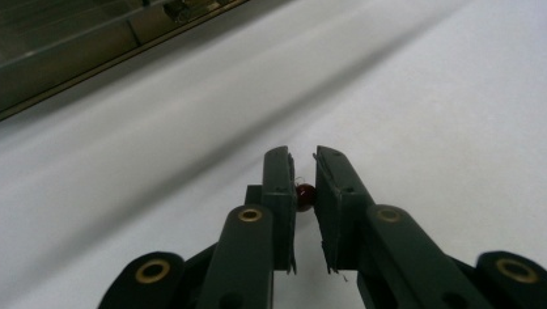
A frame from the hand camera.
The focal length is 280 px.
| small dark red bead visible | Yep |
